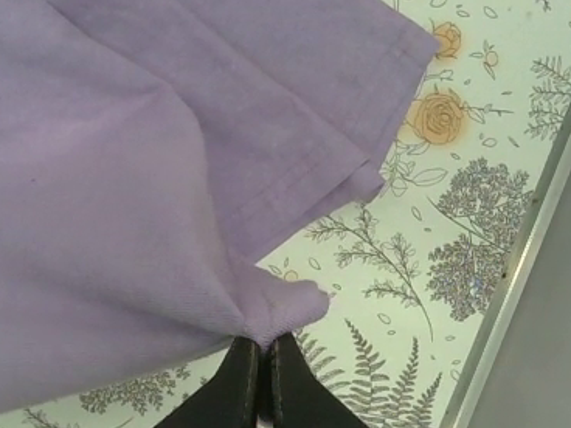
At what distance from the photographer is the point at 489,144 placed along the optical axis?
1.105 feet

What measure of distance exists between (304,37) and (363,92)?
4.0cm

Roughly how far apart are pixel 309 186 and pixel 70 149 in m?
0.11

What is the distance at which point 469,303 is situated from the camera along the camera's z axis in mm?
343

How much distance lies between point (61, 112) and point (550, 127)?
0.847 feet

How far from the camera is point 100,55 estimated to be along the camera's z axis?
0.26 m

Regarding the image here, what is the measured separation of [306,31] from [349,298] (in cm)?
13.6

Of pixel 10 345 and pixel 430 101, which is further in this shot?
pixel 430 101

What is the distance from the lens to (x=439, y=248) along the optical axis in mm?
334

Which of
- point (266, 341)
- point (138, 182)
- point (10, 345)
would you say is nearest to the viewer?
point (266, 341)

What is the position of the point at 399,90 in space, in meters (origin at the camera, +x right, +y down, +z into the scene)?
(0.058, -0.063, 0.319)

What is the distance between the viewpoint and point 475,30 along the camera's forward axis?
0.33m

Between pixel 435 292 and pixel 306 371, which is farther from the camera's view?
pixel 435 292

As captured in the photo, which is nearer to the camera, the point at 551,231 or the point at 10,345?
the point at 10,345

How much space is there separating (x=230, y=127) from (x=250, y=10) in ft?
0.18

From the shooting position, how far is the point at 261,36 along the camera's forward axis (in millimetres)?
296

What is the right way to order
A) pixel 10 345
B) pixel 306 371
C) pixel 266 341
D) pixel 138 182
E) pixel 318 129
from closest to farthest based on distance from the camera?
pixel 306 371
pixel 266 341
pixel 138 182
pixel 10 345
pixel 318 129

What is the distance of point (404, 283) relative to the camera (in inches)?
12.99

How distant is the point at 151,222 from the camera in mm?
243

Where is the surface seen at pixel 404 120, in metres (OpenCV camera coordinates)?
(0.061, -0.048, 0.321)

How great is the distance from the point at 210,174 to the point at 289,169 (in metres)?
0.04

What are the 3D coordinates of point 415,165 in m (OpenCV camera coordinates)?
(0.068, -0.025, 0.325)

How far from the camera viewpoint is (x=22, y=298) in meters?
0.26
